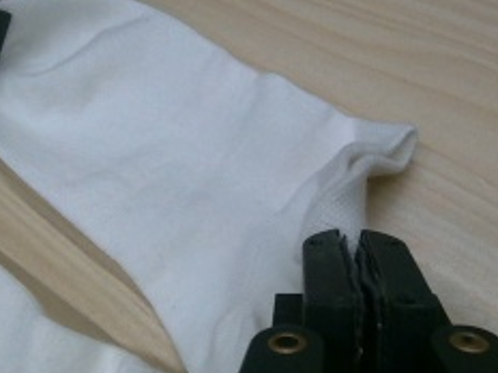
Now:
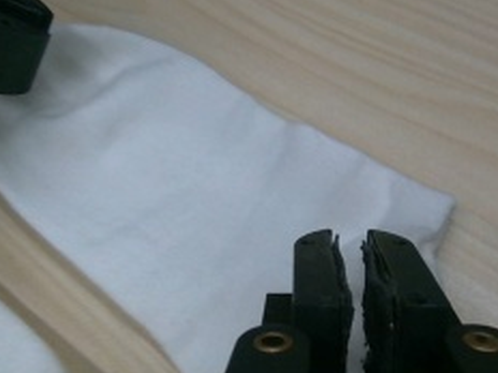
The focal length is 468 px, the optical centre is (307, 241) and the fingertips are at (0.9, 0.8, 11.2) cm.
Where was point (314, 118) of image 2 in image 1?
[285, 70]
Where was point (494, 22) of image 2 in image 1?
out of view
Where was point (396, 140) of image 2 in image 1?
[362, 88]
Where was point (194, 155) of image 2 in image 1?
[169, 106]
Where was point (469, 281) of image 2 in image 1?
[430, 216]
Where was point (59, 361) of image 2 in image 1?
[36, 299]
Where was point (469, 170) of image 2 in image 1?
[431, 113]
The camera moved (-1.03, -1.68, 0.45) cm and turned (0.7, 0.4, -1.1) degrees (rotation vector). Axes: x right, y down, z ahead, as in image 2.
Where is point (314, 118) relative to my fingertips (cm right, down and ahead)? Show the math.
In image 1: (285, 70)
Lens distortion: small
Corrected for the turn = (285, 70) rotated by (-0.7, -0.4, 1.1) degrees = (285, 76)
Parallax in y = 76 - 118 = -42 px
Pixels from centre = 76 - 241 = -165 px
Depth = (focal length * move down - pixels from centre * move ahead) / parallax = (468 * (-1.68) - (-165) * 0.45) / (-42) = (-786.24 - (-74.25)) / (-42) = -711.99 / (-42) = 17.0 cm
Right of the camera = (x - centre x) * depth / focal length = (314 - 307) * 17.0 / 468 = 0.3 cm
Down from the camera = (y - centre y) * depth / focal length = (118 - 241) * 17.0 / 468 = -4.5 cm
From the fingertips = (right, down, depth) - fingertips = (0.3, -4.5, 17.0) - (0.9, 0.8, 11.2) = (-0.6, -5.3, 5.8) cm
Between the fingers? no
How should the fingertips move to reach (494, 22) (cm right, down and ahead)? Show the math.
In image 1: out of view, so can't triangulate
Depth ~ 17.7 cm
Right of the camera ~ 7.2 cm
Down from the camera ~ -8.4 cm
From the fingertips = (right, down, depth) - fingertips = (7.2, -8.4, 17.7) - (0.9, 0.8, 11.2) = (6.3, -9.2, 6.5) cm
Between the fingers? no
